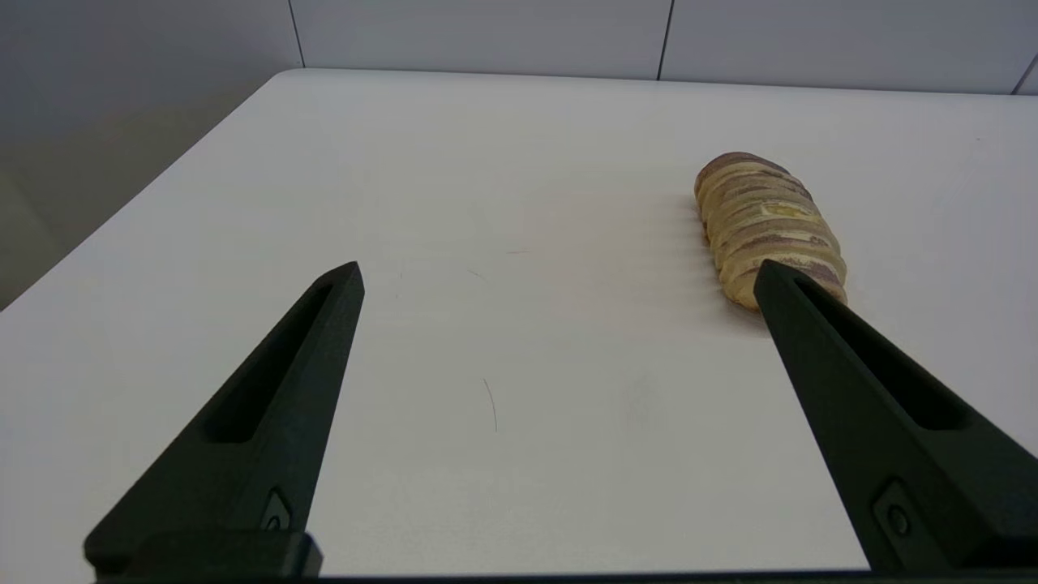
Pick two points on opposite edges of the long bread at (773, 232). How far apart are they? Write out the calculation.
Actual size ~ 6.6 cm
Edge pixels: (711, 255), (822, 215)
Apparent size = sqrt((822 - 711)**2 + (255 - 215)**2) = 118 px
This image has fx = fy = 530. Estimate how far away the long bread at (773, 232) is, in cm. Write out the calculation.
Depth = focal length * actual size / apparent size = 530 * 6.6 / 118 = 29.6 cm
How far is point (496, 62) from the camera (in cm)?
58.3
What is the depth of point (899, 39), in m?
0.56
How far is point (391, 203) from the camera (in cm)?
37.9
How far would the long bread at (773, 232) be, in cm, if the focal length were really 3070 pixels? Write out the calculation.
Depth = focal length * actual size / apparent size = 3070 * 6.6 / 118 = 171.7 cm
